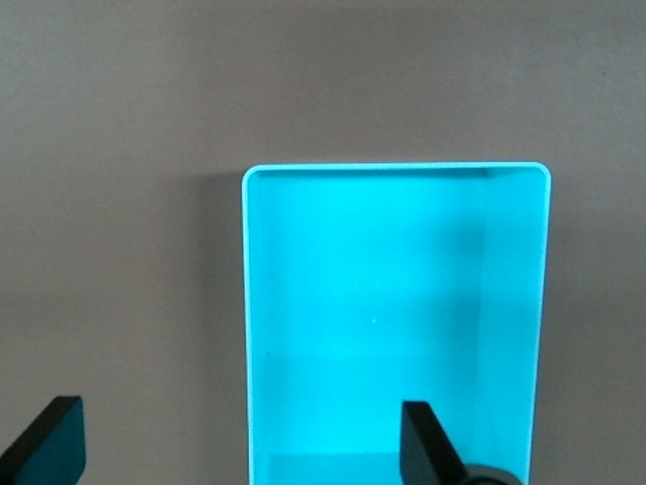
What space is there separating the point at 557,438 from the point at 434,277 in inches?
8.85

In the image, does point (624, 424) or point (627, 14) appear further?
point (624, 424)

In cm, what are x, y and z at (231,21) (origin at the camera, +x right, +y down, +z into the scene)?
(-8.4, -20.3, 48.1)

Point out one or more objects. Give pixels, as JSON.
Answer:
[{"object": "bin", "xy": [392, 168]}]

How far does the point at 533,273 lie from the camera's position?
0.46 meters

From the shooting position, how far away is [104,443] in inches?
21.72

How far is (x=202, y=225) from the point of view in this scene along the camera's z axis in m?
0.52

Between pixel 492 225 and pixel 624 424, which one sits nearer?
pixel 492 225

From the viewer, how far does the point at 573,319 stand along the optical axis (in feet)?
1.87

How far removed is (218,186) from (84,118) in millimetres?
141

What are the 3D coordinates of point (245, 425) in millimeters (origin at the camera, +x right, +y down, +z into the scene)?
(-81, 188, 563)

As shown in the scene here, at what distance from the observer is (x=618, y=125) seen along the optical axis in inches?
21.09

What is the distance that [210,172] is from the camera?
507 mm

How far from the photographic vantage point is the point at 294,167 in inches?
16.26

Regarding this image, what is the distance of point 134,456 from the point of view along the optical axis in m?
0.56

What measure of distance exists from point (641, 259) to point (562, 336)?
10.9 cm

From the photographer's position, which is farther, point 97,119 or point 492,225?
point 492,225

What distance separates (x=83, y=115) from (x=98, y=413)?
0.30 metres
